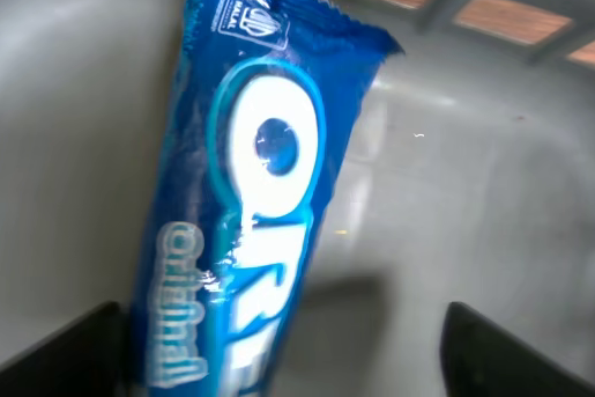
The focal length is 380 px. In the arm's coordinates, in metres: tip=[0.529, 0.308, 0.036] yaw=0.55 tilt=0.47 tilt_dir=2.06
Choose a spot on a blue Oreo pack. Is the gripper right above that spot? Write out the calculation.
Blue Oreo pack: pixel (295, 36)
Spot straight below the gripper: (271, 287)
Offset right in the image ≈ 0.004 m
Offset up in the image ≈ 0.067 m
Image right, in the arm's axes = (cos(yaw), sin(yaw)) = (cos(0.55), sin(0.55)) = (0.853, 0.523)
Image up, in the arm's axes = (-sin(yaw), cos(yaw)) = (-0.523, 0.853)
Move = offset right × image right + offset up × image up = 0.004 × (0.853, 0.523) + 0.067 × (-0.523, 0.853) = (-0.032, 0.059) m
New position = tip + move = (0.529, 0.308) + (-0.032, 0.059) = (0.497, 0.367) m
Length of the move = √((-0.032)² + 0.059²) = 0.067 m
Lined up (within 0.02 m)? 0.067 ≥ 0.02, so no
